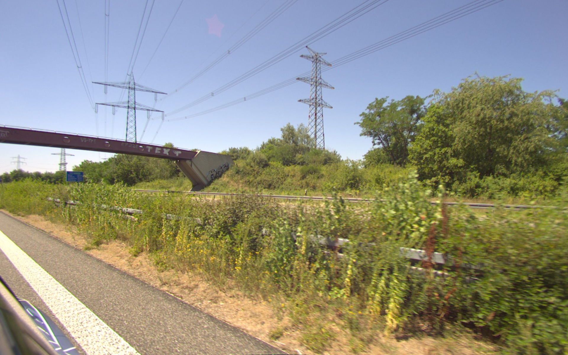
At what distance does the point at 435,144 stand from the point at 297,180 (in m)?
17.2

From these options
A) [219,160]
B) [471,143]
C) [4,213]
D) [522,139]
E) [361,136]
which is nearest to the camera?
[4,213]

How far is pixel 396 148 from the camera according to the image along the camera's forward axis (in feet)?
144

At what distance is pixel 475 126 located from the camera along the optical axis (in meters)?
24.0

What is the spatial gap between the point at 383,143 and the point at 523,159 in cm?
2195

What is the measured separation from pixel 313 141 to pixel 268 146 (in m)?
12.0

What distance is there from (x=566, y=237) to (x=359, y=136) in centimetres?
4329

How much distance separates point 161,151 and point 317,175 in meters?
21.5

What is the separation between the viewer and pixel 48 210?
12149mm

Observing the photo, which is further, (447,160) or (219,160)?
(219,160)

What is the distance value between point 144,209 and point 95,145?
32177mm

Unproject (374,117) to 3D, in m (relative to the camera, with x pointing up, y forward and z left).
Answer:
(8.32, 42.99, -13.87)

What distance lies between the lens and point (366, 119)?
1681 inches

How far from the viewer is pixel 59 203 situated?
11870 mm

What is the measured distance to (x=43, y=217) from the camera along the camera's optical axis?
12.4 m

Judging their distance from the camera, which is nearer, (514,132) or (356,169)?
(514,132)

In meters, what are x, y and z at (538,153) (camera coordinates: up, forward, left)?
(1.73, 22.99, -20.18)

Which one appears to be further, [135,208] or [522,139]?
[522,139]

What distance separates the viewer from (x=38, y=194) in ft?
51.0

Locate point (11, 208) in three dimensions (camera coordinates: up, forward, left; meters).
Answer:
(-1.54, 14.68, 13.31)

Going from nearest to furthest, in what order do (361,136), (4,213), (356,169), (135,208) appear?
(135,208), (4,213), (356,169), (361,136)

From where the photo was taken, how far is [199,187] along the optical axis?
4699 cm

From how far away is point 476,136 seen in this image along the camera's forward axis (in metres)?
24.3
